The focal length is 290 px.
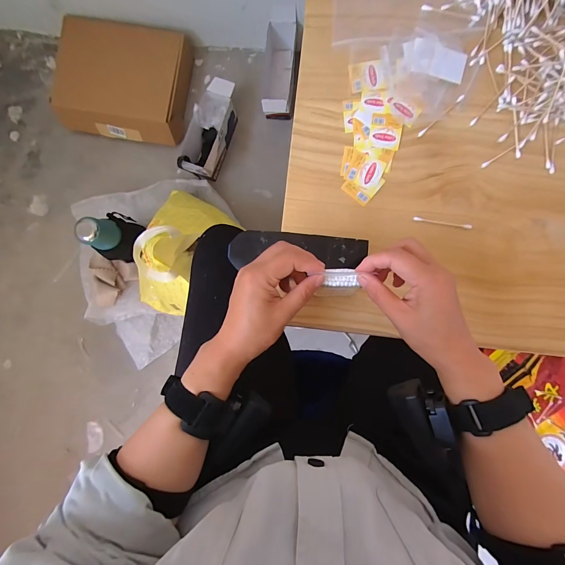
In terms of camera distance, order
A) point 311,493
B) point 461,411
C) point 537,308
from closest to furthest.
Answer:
point 311,493 < point 461,411 < point 537,308

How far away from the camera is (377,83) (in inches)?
14.67

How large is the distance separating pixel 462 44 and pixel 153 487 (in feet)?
1.93

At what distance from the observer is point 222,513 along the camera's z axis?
183 millimetres

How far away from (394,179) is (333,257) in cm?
12.7

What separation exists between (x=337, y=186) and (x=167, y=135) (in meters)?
0.75

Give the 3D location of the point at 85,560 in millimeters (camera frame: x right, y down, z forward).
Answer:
(-133, 187, 195)

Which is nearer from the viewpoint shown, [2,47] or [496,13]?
[496,13]

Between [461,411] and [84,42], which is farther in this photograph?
[84,42]

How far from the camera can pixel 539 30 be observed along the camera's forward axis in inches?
14.26

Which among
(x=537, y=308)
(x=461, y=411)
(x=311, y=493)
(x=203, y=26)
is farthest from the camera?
(x=203, y=26)

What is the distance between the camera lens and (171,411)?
25.1 cm

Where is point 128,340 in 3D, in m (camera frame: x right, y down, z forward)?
(-0.476, 0.178, 0.899)

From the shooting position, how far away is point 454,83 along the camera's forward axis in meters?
0.37

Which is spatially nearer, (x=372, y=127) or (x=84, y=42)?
(x=372, y=127)

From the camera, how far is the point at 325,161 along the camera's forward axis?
0.37 metres

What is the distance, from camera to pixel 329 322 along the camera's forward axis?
365 millimetres

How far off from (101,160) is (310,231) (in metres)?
0.91

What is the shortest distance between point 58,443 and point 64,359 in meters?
0.27

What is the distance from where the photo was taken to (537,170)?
1.197ft

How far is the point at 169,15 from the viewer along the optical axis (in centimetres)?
85.1

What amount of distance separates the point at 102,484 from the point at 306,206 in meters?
0.34

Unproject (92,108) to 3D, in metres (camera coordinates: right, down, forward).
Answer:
(-0.566, -0.521, 0.866)
